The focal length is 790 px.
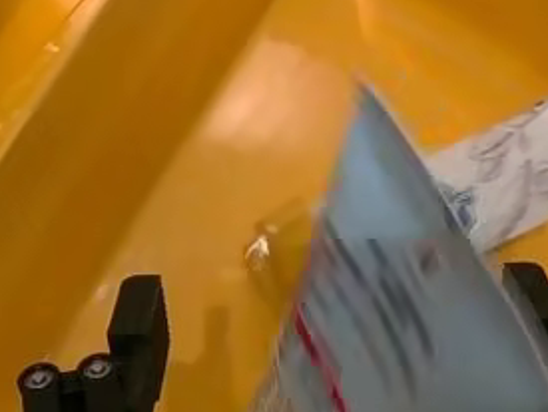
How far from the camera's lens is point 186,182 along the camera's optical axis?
0.26 meters

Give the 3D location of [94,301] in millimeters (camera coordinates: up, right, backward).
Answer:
(-31, -57, -253)

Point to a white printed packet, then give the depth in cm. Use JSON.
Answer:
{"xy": [523, 170], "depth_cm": 22.5}

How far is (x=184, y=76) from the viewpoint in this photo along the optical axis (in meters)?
0.24

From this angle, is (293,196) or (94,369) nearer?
(94,369)

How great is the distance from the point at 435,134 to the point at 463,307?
0.447 feet

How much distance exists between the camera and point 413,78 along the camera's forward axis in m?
0.27

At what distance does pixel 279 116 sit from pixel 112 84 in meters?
0.08

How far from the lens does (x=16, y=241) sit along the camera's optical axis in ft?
0.64

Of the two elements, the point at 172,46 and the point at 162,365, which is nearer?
the point at 162,365

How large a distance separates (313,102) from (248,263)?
6.0 cm

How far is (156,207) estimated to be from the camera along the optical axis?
260 mm

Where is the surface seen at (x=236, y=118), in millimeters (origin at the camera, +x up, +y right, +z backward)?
(30, -13, -266)

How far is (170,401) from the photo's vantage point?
10.17 inches

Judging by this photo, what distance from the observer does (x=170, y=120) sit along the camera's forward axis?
0.25 meters

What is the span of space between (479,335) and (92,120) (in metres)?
0.11

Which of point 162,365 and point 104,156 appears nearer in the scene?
point 162,365

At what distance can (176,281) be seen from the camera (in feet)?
0.85
